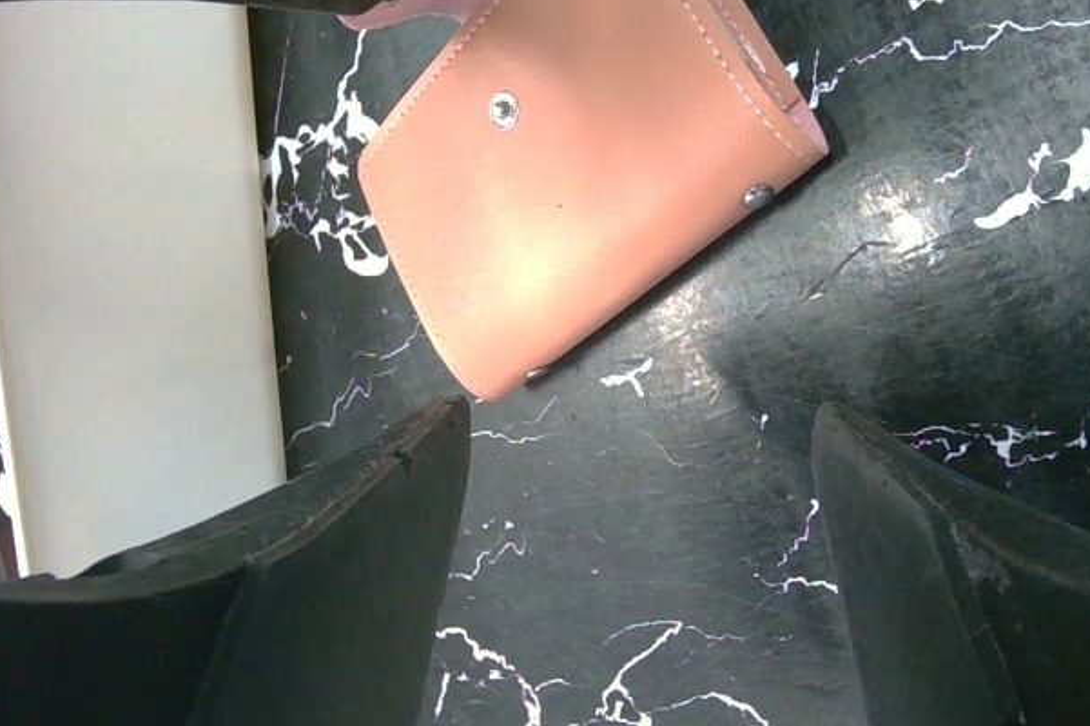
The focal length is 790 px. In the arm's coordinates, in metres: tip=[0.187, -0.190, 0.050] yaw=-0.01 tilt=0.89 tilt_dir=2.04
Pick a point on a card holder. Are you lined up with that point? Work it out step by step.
Card holder: pixel (603, 124)
Going straight down, the gripper lands at: (719, 387)
Offset right in the picture: about -0.020 m
Offset up in the picture: about 0.058 m
Picture right, in the arm's axes = (cos(yaw), sin(yaw)) = (cos(-0.01), sin(-0.01)) = (1.000, -0.010)
Picture up, in the arm's axes = (-sin(yaw), cos(yaw)) = (0.010, 1.000)
Move = offset right * picture right + offset up * picture up = -0.020 * (1.000, -0.010) + 0.058 * (0.010, 1.000) = (-0.019, 0.058) m
New position = tip + move = (0.187, -0.190) + (-0.019, 0.058) = (0.168, -0.132) m
Length of the move = sqrt((-0.019)^2 + 0.058^2) = 0.061 m
Lined up (within 0.02 m)? 0.061 >= 0.02, so no
